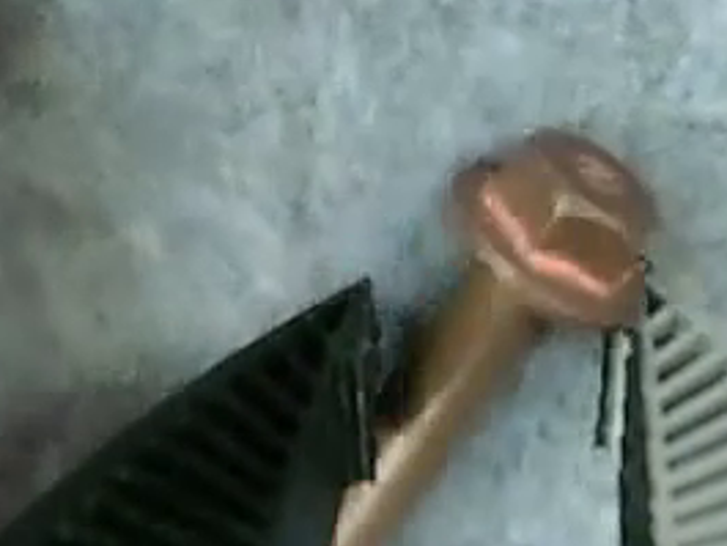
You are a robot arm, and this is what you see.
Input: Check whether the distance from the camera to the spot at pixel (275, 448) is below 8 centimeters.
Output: No
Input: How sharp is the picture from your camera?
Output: The picture is blurry and lacks fine detail.
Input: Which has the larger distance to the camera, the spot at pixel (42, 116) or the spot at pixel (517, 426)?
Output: spot at pixel (517, 426)
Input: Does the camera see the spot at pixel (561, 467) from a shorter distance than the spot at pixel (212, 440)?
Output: No
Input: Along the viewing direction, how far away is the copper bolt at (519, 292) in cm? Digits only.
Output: 11.1
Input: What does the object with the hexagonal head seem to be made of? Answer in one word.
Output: Metal
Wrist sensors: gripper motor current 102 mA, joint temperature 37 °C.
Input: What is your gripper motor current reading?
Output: 102 mA
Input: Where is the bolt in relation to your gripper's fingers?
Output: The bolt is between your two gripper fingers.
